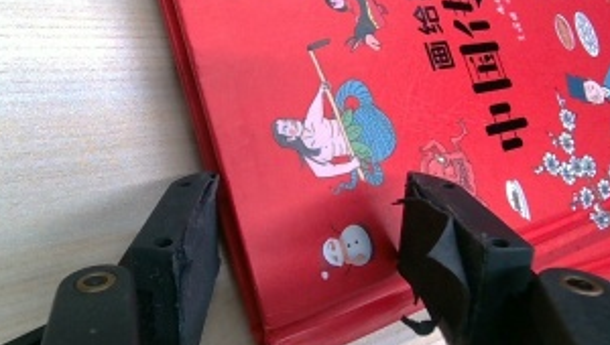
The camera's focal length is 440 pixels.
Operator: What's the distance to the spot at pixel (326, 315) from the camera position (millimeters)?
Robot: roughly 97 mm
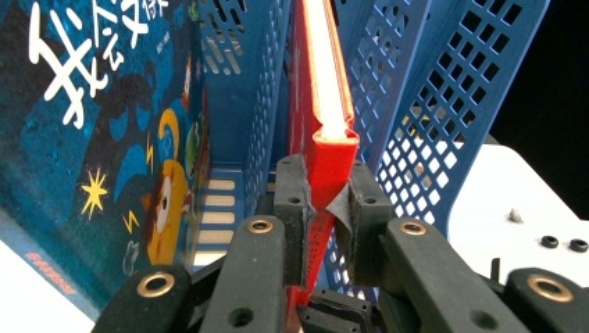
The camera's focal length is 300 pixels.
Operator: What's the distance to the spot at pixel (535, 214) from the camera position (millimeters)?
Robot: roughly 447 mm
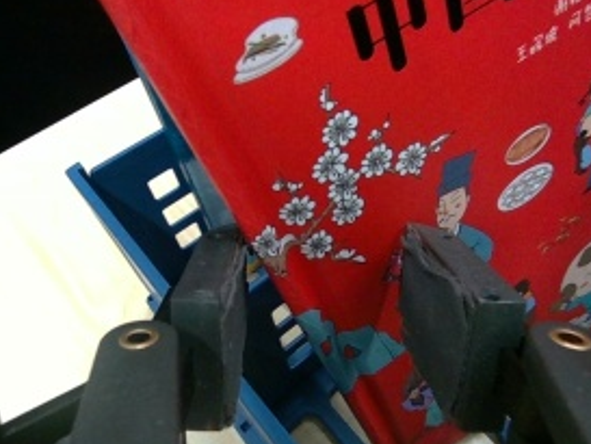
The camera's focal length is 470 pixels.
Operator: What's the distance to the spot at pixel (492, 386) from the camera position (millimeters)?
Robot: roughly 73 mm
